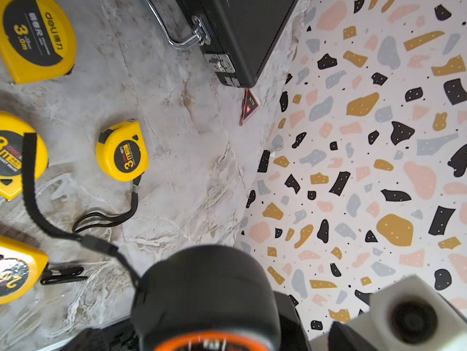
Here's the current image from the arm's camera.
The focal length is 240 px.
how far forward must the claw go to be level with the black case @ (243,11)
Reply in plain English. The black case @ (243,11) lies ahead of the gripper tips, along the gripper axis, by 275 millimeters.
Compared with the jaws, is the black case @ (243,11) on the left or the right? Reply in plain English. To center on the black case @ (243,11), the arm must translate right.
